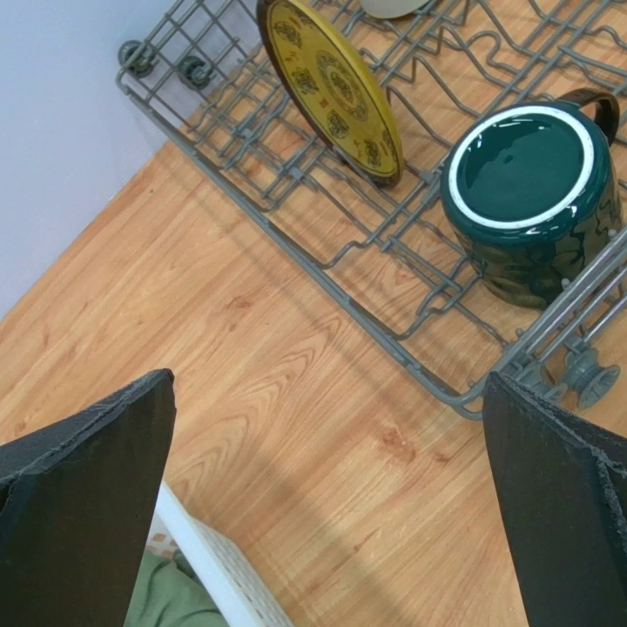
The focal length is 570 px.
### If a conveyor moved the teal mug sideways until it reached the gripper, would it carry the teal mug left or right in the camera image?
Left.

### If someone wants the gripper to back off from the teal mug, which way, right or left, should they move it in the camera's view?
Left.

